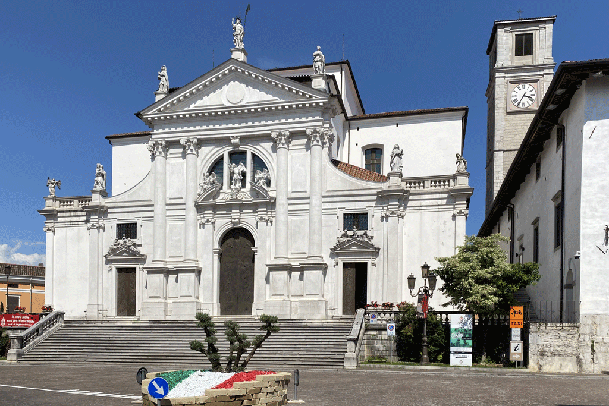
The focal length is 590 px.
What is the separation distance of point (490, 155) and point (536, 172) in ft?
86.6

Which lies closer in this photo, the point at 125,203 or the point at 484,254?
the point at 484,254

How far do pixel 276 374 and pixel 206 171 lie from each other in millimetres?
25091

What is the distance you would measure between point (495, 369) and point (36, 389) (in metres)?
17.5

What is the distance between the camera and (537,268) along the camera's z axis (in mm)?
29734

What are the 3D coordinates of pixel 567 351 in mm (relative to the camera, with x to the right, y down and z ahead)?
(10564, 5982, 23734)

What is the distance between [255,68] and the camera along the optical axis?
3794 centimetres

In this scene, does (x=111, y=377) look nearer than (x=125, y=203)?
Yes

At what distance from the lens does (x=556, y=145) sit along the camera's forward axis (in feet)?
91.8

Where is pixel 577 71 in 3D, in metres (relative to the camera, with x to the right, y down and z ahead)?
(10.64, -5.13, 23.02)

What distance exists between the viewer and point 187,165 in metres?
38.8

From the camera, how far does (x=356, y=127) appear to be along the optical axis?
144ft

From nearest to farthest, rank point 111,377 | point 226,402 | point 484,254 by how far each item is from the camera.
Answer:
point 226,402, point 111,377, point 484,254

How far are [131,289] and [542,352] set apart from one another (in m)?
25.9

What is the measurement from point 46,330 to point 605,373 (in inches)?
1148

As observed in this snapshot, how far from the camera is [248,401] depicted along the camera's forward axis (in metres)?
14.2

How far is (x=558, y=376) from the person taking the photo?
2275 centimetres

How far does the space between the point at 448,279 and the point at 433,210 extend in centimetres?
767

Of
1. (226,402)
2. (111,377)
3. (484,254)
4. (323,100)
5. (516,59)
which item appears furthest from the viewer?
(516,59)

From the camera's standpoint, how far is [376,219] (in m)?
35.9

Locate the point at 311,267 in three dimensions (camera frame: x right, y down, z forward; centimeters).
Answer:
(45, 387, 3553)

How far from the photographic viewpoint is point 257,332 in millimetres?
32344

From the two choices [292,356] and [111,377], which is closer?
[111,377]
